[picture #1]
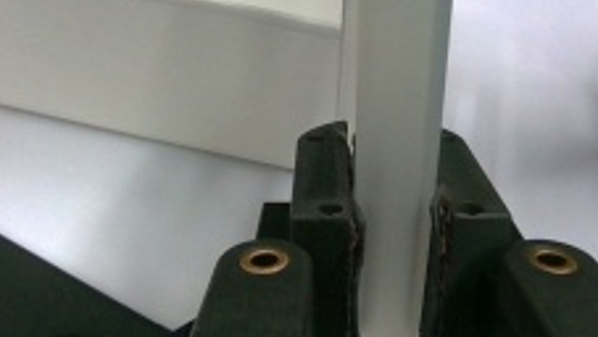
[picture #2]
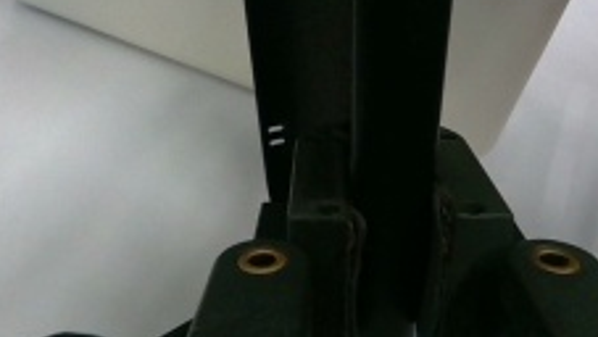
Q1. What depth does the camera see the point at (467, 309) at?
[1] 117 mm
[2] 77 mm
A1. 2

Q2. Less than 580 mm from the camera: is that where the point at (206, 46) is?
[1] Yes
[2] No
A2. 1

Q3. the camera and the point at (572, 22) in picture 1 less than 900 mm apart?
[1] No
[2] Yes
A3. 2

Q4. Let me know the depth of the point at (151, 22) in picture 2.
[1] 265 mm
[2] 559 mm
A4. 1

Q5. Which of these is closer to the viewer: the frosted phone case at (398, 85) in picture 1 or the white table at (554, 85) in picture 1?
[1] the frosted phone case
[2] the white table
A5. 1

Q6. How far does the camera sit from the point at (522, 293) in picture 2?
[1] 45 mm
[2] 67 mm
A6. 2

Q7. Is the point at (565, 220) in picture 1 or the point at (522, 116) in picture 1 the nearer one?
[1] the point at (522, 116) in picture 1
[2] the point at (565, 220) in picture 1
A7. 2

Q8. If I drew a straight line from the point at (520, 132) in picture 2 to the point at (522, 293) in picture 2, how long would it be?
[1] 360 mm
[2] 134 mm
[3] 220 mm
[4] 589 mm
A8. 3

